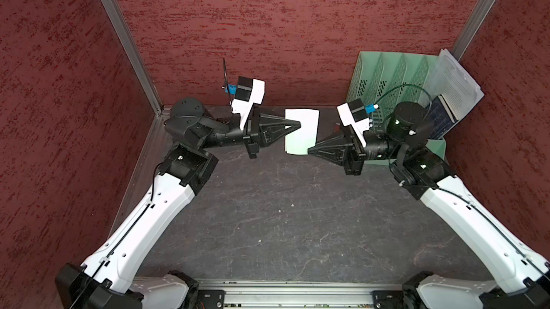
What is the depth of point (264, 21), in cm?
95.4
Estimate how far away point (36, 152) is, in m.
0.64
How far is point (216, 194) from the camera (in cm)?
97.0
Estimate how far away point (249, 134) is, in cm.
48.7
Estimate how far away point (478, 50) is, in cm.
94.8
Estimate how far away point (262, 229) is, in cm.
89.1
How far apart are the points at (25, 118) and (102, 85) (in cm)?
29.1
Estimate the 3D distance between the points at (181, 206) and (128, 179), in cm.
68.2
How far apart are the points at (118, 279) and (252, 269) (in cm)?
48.7
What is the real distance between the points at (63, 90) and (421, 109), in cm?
85.1
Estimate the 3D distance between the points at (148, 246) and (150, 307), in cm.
17.3
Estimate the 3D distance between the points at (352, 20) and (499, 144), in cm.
60.7
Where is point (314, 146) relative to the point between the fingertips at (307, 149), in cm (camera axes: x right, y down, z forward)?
1.2, -0.7, -0.8
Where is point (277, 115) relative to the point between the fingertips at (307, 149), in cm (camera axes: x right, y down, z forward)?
-6.3, -6.7, -5.1
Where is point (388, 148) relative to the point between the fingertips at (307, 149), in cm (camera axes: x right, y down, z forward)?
15.6, -0.4, -2.2
